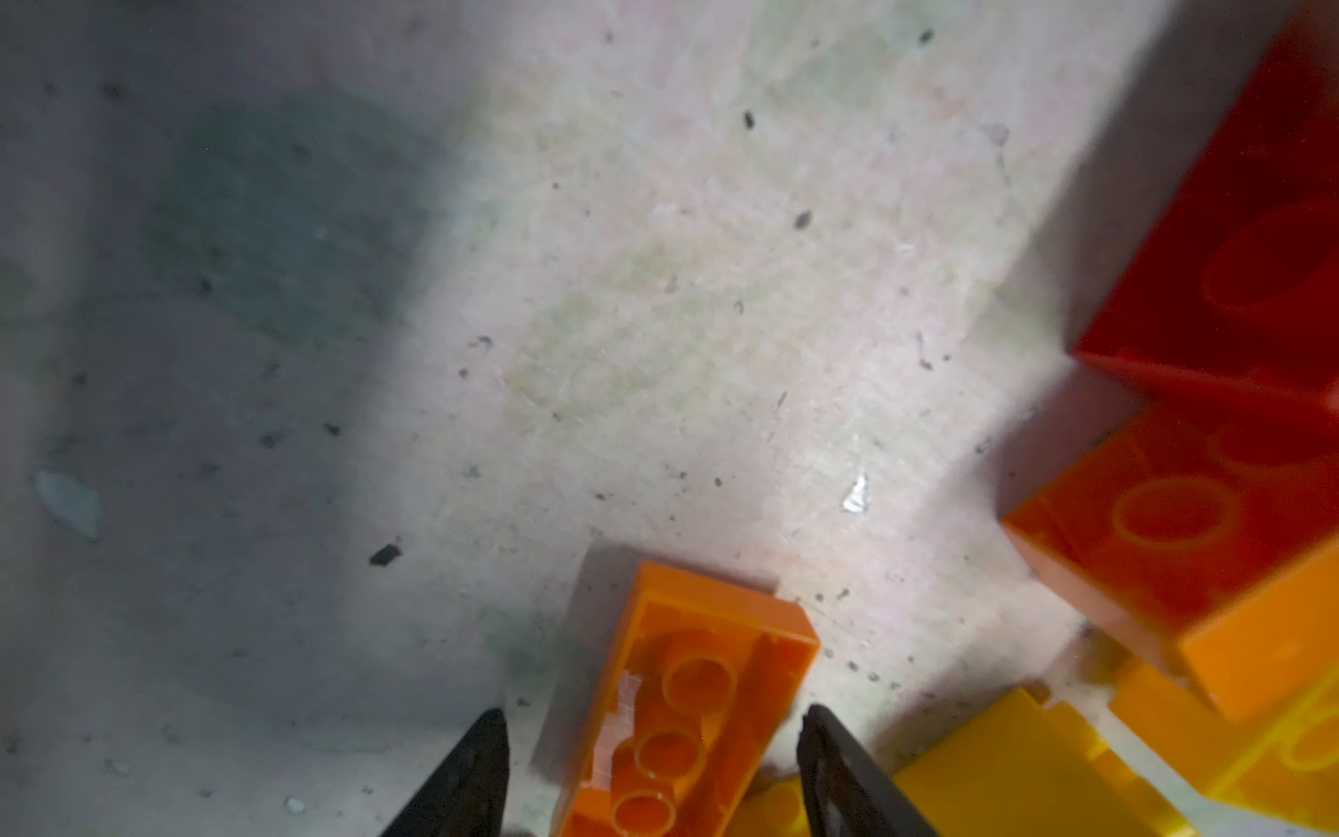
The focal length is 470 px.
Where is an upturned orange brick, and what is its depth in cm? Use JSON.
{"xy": [710, 653], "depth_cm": 8.1}
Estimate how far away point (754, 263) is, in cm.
7.1
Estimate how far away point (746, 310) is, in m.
0.074
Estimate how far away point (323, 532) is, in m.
0.081
